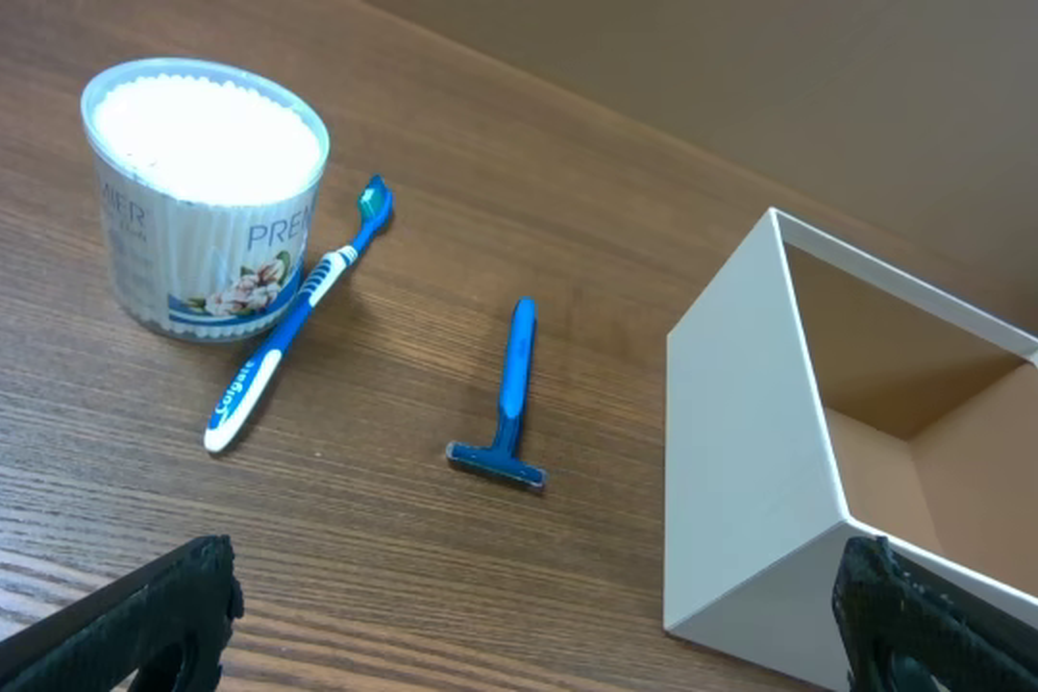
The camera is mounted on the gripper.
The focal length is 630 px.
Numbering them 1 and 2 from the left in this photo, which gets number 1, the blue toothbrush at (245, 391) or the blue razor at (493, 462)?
the blue toothbrush
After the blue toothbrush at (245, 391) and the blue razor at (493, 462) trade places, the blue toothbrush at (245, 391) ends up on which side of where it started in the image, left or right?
right
